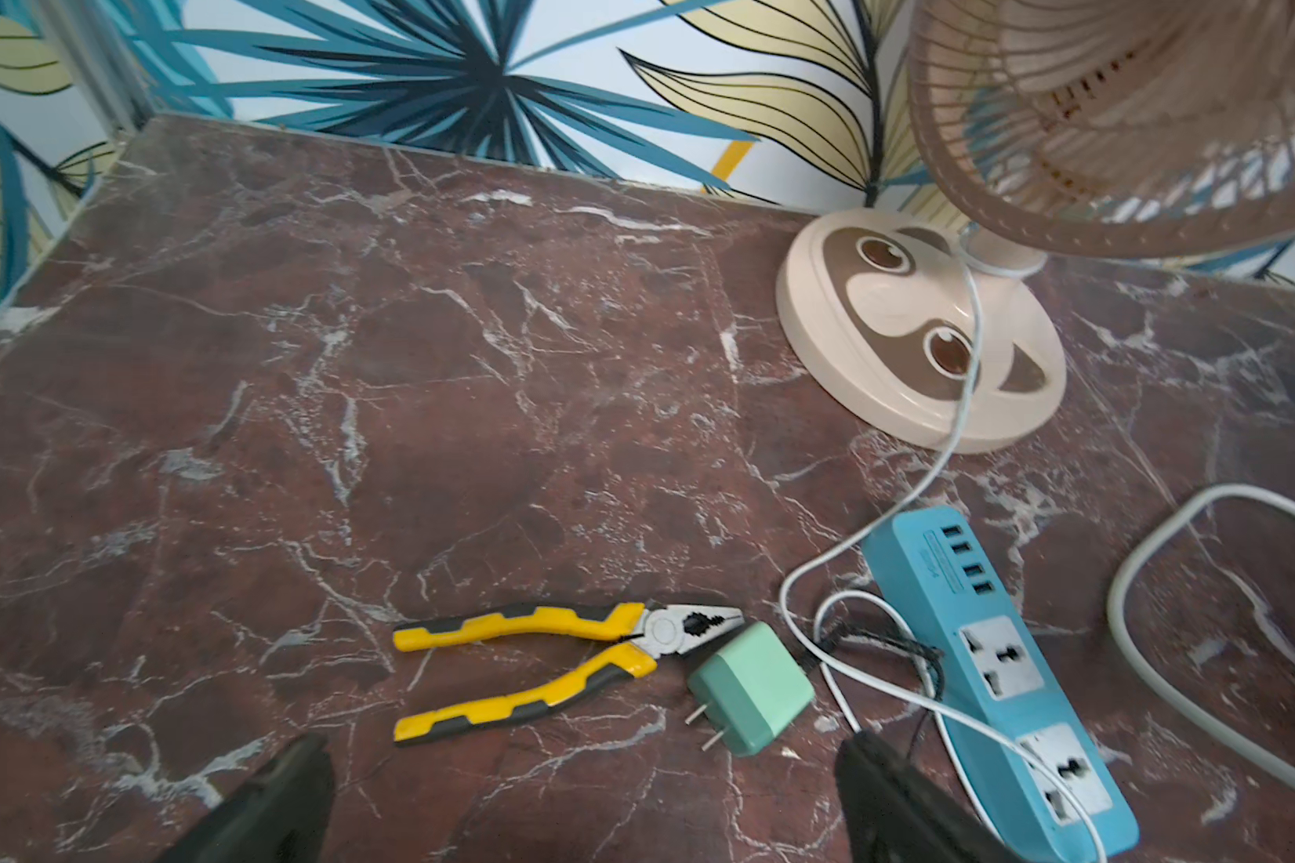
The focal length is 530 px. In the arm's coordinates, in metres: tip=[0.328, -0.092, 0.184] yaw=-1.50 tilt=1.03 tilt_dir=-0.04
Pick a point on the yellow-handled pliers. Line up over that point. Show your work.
Yellow-handled pliers: at (670, 629)
Where the gripper would land: (517, 782)
Gap right in the image: about 0.073 m
Gap up in the image: about 0.063 m
Image right, in the arm's axes = (cos(yaw), sin(yaw)) = (cos(-1.50), sin(-1.50)) = (0.071, -0.997)
Image up, in the arm's axes = (-sin(yaw), cos(yaw)) = (0.997, 0.071)
Move = gap right * image right + gap up * image up = 0.073 * (0.071, -0.997) + 0.063 * (0.997, 0.071) = (0.068, -0.068) m
Target = tip + move = (0.328, -0.092) + (0.068, -0.068) = (0.396, -0.160) m
Distance to move = sqrt(0.068^2 + (-0.068)^2) = 0.096 m
Already lined up (within 0.02 m)? 0.096 >= 0.02, so no
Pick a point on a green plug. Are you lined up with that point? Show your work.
Green plug: at (753, 690)
Where the gripper would land: (517, 782)
Gap right in the image: about 0.107 m
Gap up in the image: about 0.035 m
Image right, in the arm's axes = (cos(yaw), sin(yaw)) = (cos(-1.50), sin(-1.50)) = (0.071, -0.997)
Image up, in the arm's axes = (-sin(yaw), cos(yaw)) = (0.997, 0.071)
Move = gap right * image right + gap up * image up = 0.107 * (0.071, -0.997) + 0.035 * (0.997, 0.071) = (0.042, -0.104) m
Target = tip + move = (0.328, -0.092) + (0.042, -0.104) = (0.370, -0.196) m
Distance to move = sqrt(0.042^2 + (-0.104)^2) = 0.112 m
Lined up (within 0.02 m)? 0.112 >= 0.02, so no
